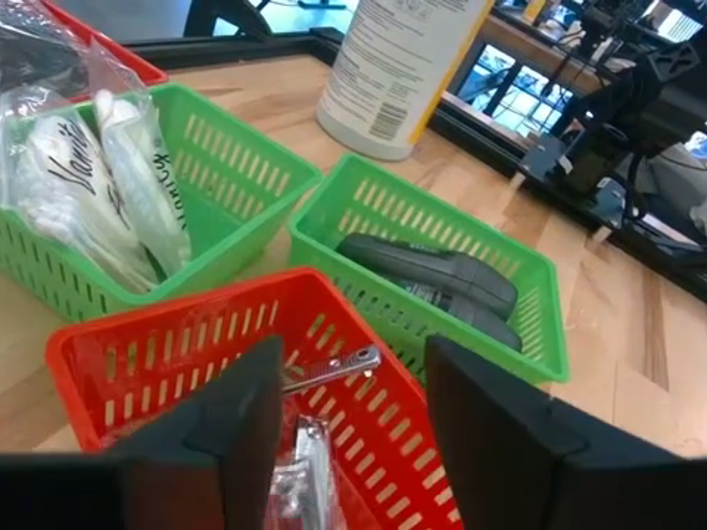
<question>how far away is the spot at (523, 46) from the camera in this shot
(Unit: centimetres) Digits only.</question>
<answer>166.5</answer>
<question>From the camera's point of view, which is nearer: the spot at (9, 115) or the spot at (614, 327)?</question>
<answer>spot at (9, 115)</answer>
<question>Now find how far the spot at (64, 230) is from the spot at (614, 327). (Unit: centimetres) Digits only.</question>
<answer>41.0</answer>
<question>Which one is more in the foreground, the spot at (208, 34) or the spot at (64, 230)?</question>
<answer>spot at (64, 230)</answer>
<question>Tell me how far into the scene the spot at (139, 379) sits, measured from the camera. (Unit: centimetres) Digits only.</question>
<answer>16.9</answer>
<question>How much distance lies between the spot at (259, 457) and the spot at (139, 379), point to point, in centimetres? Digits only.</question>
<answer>11.4</answer>
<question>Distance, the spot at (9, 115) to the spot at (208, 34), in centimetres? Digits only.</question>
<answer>42.0</answer>
